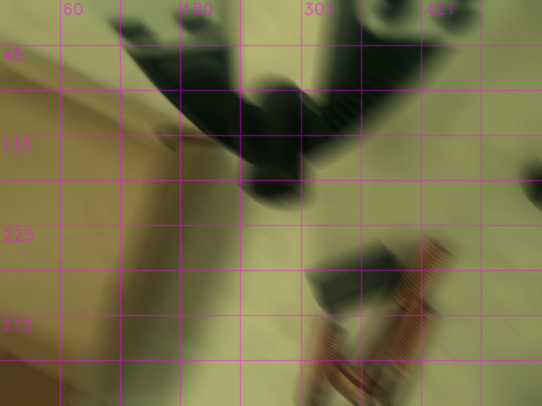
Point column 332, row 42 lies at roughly 10 cm from the camera.
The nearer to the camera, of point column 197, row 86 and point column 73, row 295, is point column 197, row 86.
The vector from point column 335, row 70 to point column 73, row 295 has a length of 16 cm.
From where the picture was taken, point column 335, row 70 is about 9 cm away.
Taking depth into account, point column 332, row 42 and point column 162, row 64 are 4 cm apart.
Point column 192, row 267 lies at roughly 18 cm from the camera.
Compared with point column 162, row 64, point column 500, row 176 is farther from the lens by 7 cm.
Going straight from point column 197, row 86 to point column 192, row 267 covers 11 cm.
